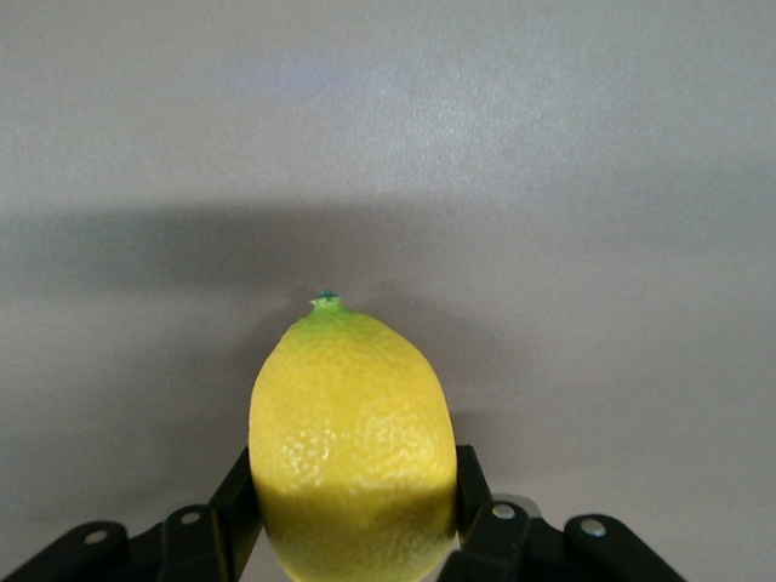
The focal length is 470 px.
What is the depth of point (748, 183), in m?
0.160
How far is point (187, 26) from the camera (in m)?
0.139
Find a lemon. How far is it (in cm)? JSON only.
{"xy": [352, 443], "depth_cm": 11.5}
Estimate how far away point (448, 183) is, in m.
0.155
